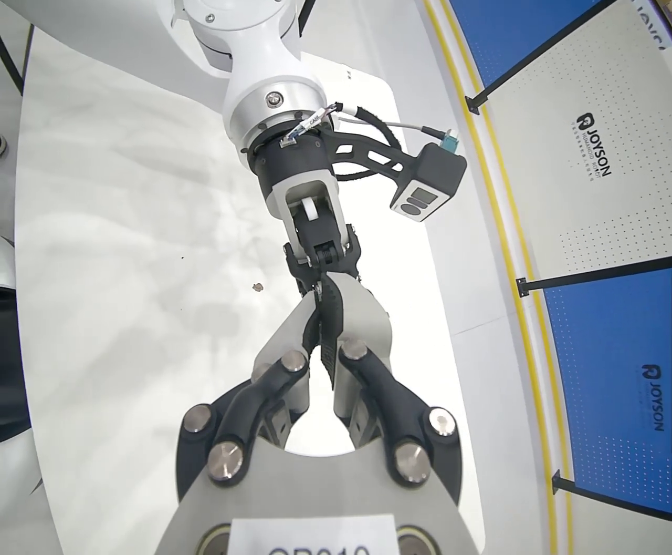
From the viewpoint of this photo, pixel (227, 258) is 13 inches away.
Of the pair pixel (457, 43) and pixel (146, 463), the one farther out is pixel (457, 43).
Measured from the camera, pixel (321, 123) is 7 inches away.
When pixel (225, 316) and pixel (438, 103) are compared by distance to the camera, the closer is pixel (225, 316).
Pixel (68, 402) is at a depth of 9 inches.
